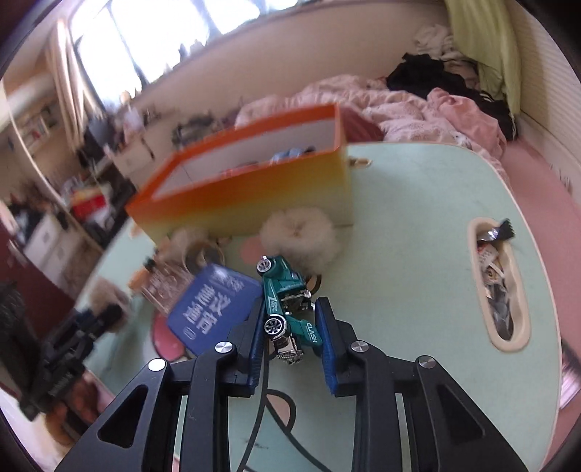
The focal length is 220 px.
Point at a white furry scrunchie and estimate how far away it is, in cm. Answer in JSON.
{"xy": [301, 235], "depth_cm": 14.6}
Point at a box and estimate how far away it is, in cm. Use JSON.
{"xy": [222, 186], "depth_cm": 15.7}
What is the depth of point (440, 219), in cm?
14.6
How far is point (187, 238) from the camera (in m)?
0.185
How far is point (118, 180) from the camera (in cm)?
134.2
